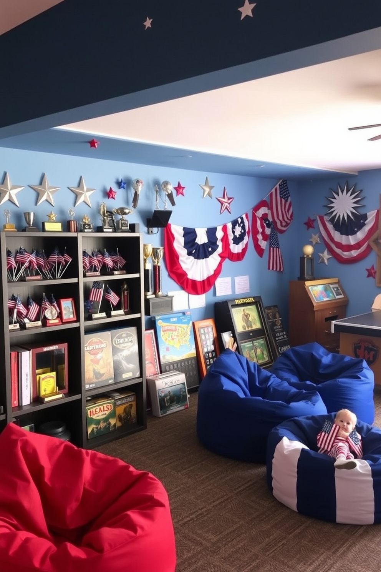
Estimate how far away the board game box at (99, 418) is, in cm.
410.9
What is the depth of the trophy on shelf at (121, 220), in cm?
435.5
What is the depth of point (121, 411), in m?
4.305
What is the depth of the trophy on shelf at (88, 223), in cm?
403.1
